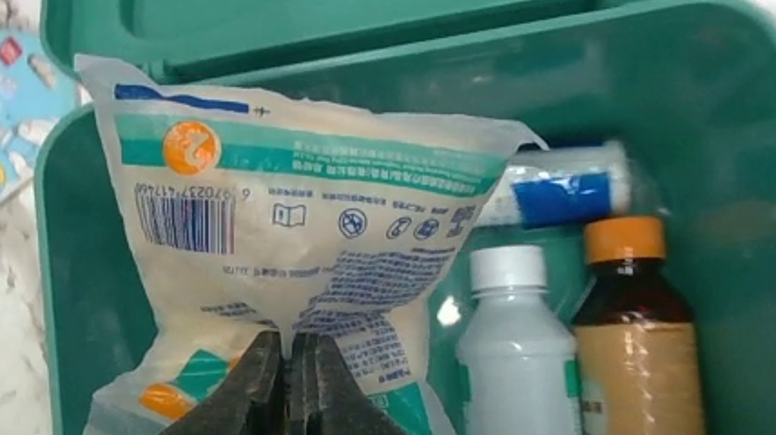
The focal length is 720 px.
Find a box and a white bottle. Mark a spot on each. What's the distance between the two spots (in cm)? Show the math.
Box: at (756, 270), depth ≈ 22.2 cm
White bottle: at (517, 361), depth ≈ 26.1 cm
Difference in the image plane ≈ 7.4 cm
Depth difference = 26.1 - 22.2 = 3.9 cm
Distance = √(difference in the image plane² + depth difference²) = √(7.4² + 3.9²) = 8.4 cm
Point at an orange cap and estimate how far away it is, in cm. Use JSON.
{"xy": [626, 240], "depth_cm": 26.9}
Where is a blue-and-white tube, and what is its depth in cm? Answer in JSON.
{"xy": [557, 189], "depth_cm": 27.9}
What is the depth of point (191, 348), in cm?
15.3
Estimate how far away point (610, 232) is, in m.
0.272
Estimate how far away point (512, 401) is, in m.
0.260
